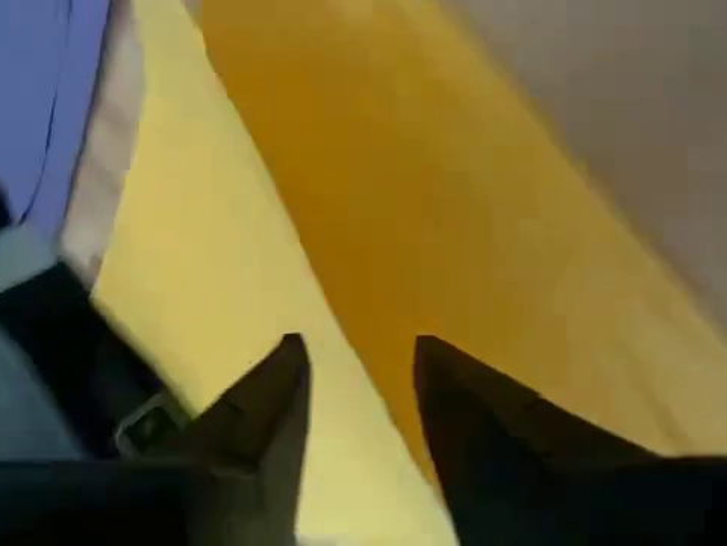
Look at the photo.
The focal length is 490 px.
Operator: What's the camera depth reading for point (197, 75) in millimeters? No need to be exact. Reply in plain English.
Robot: The depth is 176 millimeters.
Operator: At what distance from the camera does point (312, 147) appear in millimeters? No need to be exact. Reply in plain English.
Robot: 162 millimeters, roughly.
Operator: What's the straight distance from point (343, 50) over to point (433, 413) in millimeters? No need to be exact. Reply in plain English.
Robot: 101 millimeters
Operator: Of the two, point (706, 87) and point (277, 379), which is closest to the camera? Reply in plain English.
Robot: Point (277, 379) is closer.
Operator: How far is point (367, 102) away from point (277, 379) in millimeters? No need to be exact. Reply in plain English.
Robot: My estimate is 93 millimeters.
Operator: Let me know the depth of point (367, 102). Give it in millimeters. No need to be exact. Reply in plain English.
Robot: The camera is 142 millimeters from point (367, 102).
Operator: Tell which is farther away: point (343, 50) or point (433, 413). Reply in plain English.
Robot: I think point (343, 50).
